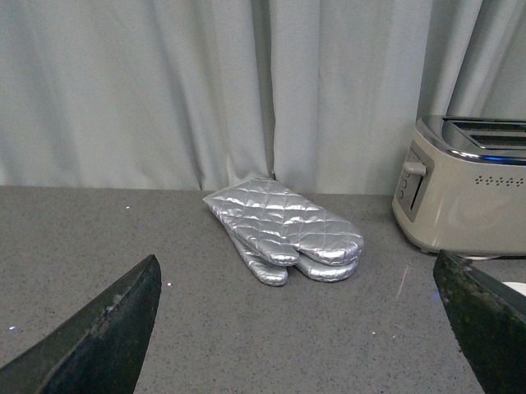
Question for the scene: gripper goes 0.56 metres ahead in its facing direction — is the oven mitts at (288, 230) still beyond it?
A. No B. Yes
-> A
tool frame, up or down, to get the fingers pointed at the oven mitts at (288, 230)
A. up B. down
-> B
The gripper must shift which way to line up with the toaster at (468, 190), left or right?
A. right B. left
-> A
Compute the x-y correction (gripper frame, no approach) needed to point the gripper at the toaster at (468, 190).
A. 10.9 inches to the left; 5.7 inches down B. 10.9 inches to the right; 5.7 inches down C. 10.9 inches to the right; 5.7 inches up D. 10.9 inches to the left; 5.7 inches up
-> B
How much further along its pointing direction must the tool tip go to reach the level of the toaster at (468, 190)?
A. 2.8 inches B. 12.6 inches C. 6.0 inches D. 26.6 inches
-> B
